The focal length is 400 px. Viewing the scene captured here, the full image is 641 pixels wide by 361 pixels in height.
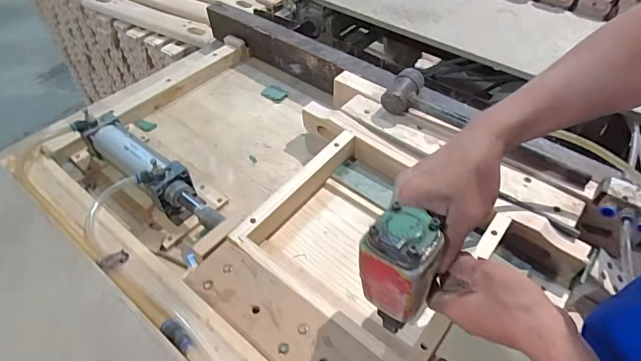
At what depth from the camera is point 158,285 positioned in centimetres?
47.1

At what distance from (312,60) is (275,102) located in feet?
0.379

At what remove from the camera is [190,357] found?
40.5 centimetres

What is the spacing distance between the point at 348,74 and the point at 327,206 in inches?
10.78

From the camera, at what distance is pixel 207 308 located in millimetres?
459

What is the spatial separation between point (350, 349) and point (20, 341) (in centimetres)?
31.5

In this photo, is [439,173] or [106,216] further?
[106,216]

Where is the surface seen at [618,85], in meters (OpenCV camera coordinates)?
(0.272, -0.086, 0.362)

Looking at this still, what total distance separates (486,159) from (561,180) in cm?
30.9

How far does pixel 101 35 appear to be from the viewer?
1207mm

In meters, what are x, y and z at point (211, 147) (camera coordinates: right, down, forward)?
(-0.204, -0.062, 0.745)

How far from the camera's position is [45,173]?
58.3 centimetres

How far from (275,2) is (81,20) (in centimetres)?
61.0

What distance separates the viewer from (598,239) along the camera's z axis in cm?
58.2

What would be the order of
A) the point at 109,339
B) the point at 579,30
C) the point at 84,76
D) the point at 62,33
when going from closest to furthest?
the point at 109,339 < the point at 579,30 < the point at 62,33 < the point at 84,76

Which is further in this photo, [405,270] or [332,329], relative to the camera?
[332,329]

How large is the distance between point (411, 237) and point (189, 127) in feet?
1.934

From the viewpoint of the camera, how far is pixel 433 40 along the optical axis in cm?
78.0

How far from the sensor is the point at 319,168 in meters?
0.627

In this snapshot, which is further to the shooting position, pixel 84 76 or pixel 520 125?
pixel 84 76

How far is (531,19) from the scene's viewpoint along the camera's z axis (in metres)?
0.813

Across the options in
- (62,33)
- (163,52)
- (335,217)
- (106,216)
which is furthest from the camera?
(62,33)

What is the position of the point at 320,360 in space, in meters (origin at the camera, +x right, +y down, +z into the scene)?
(0.000, 0.195, 0.430)
